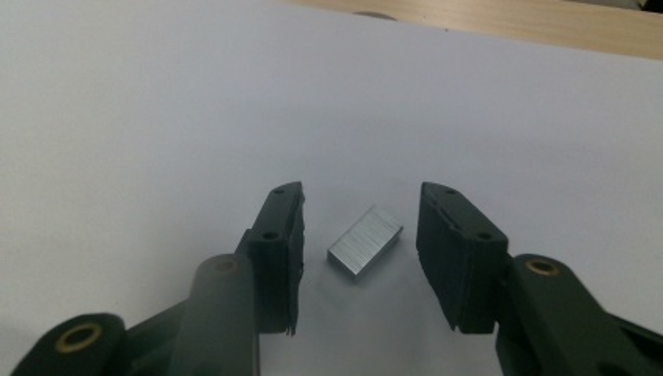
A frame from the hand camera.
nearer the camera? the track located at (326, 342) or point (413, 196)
No track in this image
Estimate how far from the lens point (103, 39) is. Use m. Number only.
0.183
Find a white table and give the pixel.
(155, 94)
